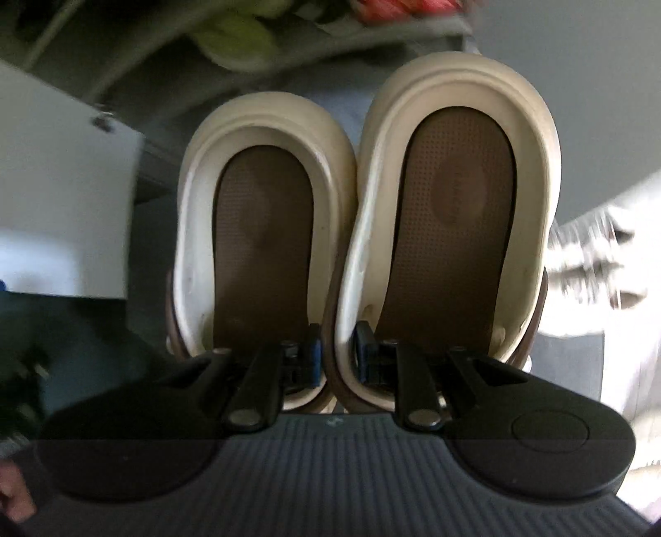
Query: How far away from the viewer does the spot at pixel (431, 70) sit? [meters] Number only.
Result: 0.093
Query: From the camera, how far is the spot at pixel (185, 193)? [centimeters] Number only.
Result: 11.7
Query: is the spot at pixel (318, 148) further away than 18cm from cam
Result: No.
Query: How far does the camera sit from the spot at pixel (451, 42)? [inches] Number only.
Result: 15.1
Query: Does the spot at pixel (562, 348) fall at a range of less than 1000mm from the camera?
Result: Yes.
